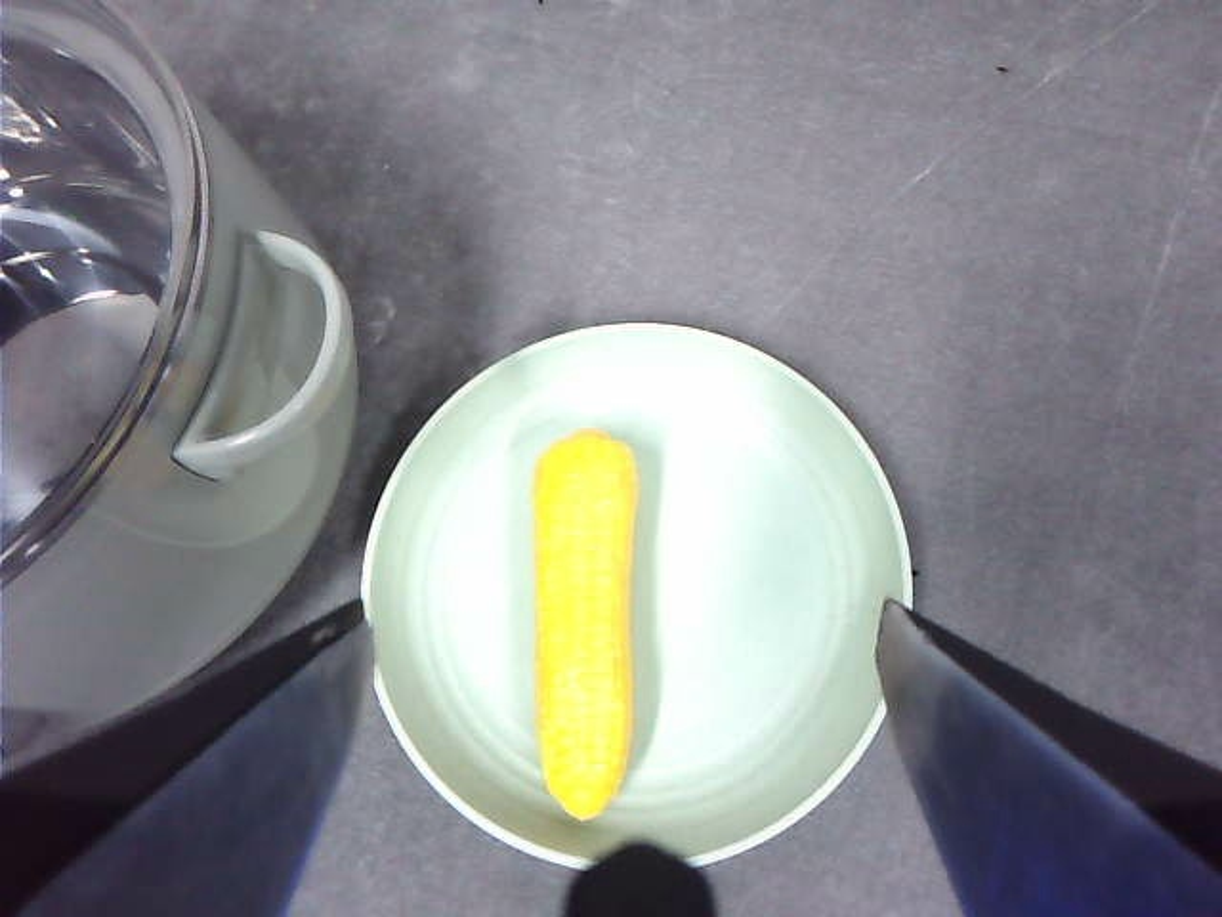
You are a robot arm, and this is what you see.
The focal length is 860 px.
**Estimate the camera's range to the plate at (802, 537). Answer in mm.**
That's 339 mm.

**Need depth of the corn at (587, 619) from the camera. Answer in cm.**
Looks like 29.9 cm.

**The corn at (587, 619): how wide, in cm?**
3.4 cm

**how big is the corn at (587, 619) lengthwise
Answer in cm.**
13.6 cm, roughly.

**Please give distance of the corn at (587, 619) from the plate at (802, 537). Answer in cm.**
Around 9.5 cm, point to point.

